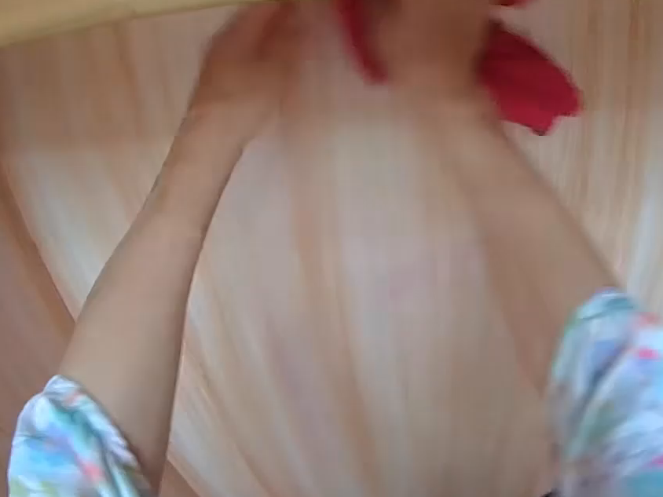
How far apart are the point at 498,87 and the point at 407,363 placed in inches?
14.36

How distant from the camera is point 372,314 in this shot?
0.535 m

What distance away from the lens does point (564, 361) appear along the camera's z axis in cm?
22.4

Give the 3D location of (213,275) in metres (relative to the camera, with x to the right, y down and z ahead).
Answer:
(-0.126, 0.031, 0.508)

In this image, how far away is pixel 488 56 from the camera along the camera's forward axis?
0.331m

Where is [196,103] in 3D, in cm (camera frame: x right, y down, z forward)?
(-8.5, -8.6, 28.1)

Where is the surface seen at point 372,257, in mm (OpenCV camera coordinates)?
(40, 10, 485)

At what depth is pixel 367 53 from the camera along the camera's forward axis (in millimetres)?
332

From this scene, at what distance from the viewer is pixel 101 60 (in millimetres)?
381

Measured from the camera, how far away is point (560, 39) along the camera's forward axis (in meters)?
0.345

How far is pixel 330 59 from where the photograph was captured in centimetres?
36.1

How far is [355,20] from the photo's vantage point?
321 mm

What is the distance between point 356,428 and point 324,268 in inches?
12.07

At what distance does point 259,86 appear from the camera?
27.7cm

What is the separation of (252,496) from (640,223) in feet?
2.601
